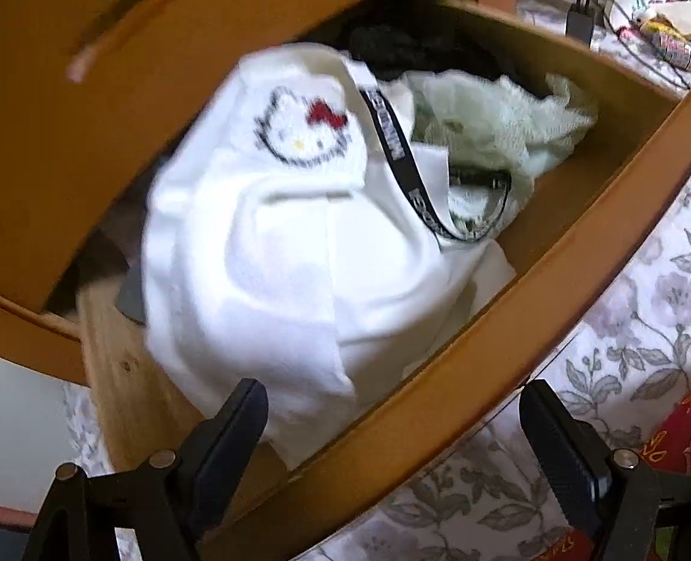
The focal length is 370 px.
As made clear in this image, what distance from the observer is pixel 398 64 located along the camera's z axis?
0.230 meters

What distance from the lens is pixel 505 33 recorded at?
0.204 meters

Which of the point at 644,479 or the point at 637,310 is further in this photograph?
the point at 637,310

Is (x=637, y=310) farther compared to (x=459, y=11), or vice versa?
(x=637, y=310)

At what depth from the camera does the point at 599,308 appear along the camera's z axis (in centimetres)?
31.1

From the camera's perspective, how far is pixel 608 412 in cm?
26.9

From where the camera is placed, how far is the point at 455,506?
0.963 feet

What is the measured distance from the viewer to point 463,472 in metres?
0.305

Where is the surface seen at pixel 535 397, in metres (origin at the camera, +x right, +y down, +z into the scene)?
(0.054, 0.034, 0.092)

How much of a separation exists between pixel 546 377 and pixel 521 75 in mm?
276

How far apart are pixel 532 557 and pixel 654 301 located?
11.59 inches

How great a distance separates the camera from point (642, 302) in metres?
0.292

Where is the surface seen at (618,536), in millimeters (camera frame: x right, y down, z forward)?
(43, 43, 36)

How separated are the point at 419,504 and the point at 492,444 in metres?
0.095

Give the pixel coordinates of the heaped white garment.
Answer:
(250, 257)

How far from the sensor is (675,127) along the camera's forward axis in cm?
11.2

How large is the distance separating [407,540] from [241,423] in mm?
316

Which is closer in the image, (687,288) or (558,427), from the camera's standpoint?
(558,427)
